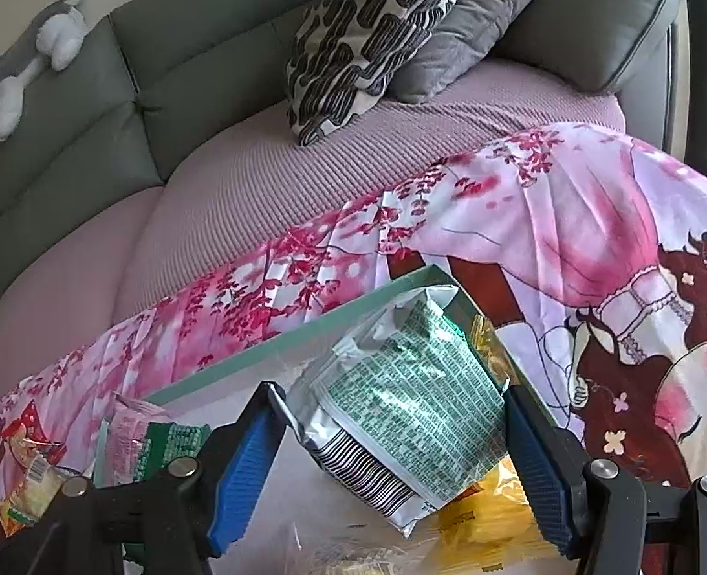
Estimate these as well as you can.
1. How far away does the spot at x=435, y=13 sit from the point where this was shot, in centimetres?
around 41.4 cm
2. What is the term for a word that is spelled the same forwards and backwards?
A palindrome
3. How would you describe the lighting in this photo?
The scene is evenly lit with soft, fairly bright light.
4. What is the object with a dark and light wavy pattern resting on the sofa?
A cushion
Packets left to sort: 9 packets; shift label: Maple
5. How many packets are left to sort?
9 packets
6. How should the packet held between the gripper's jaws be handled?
Gently, without crushing or puncturing it
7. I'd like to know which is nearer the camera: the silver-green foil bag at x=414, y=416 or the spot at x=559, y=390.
the silver-green foil bag at x=414, y=416
